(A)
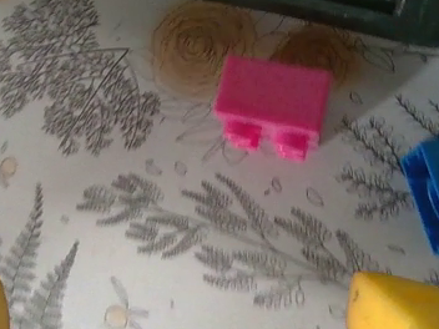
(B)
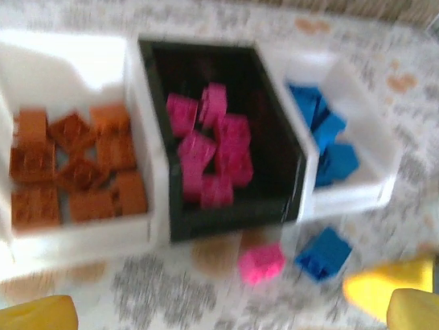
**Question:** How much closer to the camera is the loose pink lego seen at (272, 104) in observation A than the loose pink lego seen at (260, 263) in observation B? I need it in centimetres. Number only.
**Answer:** 11.8

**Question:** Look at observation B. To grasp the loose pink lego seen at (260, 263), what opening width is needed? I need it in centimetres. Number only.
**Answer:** 4.2

